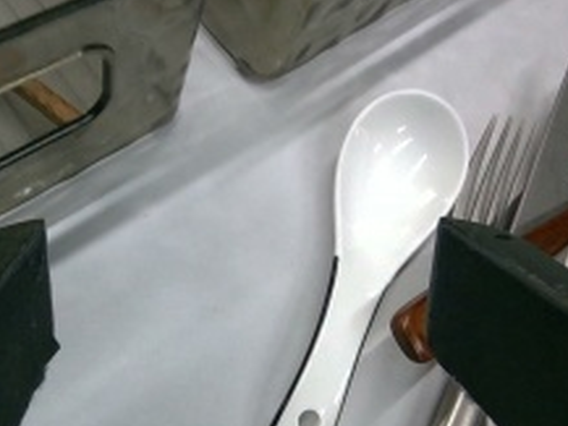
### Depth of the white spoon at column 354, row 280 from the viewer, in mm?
roughly 180 mm

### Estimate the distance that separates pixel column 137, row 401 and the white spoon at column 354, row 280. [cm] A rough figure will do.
roughly 7 cm

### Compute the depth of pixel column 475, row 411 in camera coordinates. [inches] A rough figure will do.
roughly 7 in

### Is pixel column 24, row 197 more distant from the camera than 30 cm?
no

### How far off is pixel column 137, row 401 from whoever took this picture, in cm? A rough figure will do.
roughly 16 cm

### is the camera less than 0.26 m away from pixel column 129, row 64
yes

